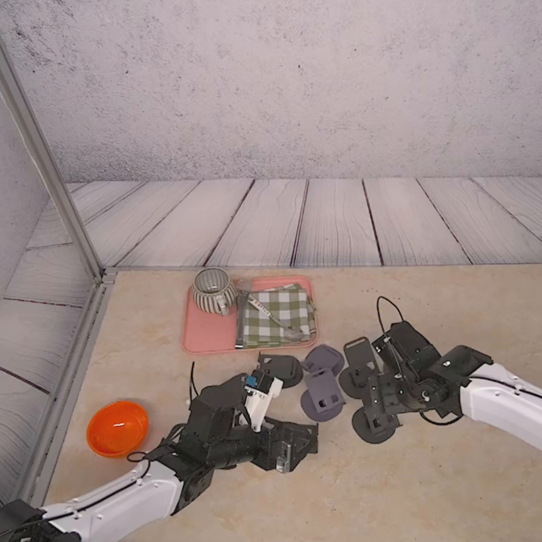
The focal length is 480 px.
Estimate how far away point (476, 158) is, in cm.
104.8
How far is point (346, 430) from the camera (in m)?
0.95
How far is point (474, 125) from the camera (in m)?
0.99
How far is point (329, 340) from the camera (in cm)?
108.7
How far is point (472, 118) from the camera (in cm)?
98.1
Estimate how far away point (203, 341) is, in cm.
108.6
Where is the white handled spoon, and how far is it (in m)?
(296, 333), 1.078 m
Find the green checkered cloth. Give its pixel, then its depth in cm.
(291, 305), 114.4 cm
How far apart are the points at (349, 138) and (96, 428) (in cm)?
76.1
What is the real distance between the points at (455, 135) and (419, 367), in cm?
57.8
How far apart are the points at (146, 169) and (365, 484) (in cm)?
79.4
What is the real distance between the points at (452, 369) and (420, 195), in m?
0.61
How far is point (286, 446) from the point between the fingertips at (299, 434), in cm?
10.3
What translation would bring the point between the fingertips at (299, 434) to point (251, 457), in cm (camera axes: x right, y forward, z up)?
-7.5, -8.7, -1.2
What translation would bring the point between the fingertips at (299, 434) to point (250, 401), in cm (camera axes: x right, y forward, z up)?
-7.9, -6.4, 6.9
